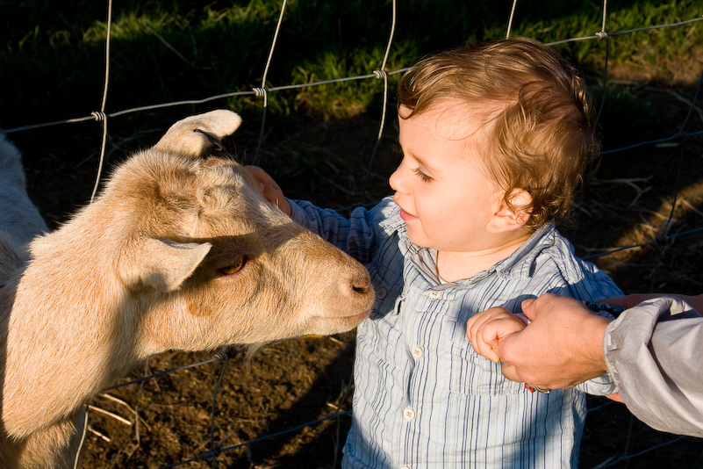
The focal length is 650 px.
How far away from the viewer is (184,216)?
2221 mm

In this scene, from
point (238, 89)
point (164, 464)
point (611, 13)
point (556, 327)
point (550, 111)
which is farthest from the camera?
point (611, 13)

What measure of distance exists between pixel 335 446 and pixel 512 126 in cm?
216

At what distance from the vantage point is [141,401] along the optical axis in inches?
149

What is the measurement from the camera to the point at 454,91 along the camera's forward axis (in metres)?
2.10

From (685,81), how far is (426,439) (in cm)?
534

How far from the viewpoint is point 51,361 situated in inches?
85.5

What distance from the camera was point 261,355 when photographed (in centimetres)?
405

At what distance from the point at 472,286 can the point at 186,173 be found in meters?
1.11

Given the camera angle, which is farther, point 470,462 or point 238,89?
point 238,89

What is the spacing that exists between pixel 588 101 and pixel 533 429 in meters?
1.17

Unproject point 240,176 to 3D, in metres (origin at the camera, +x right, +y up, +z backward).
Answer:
(-0.42, 0.22, -2.48)

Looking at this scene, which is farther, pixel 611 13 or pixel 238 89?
pixel 611 13

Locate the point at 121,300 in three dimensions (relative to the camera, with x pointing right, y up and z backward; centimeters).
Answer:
(-76, -22, -215)

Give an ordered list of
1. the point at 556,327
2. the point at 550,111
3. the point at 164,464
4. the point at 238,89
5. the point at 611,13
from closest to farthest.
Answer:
the point at 556,327, the point at 550,111, the point at 164,464, the point at 238,89, the point at 611,13

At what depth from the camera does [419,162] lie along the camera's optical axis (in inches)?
86.6

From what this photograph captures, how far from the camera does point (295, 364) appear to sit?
4.05 m

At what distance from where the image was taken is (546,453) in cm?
232

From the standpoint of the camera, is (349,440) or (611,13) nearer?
(349,440)

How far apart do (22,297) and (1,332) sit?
0.14 m

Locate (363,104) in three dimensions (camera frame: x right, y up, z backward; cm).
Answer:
(10, 108, -539)

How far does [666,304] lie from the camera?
152 centimetres

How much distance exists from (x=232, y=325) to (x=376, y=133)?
3225 millimetres
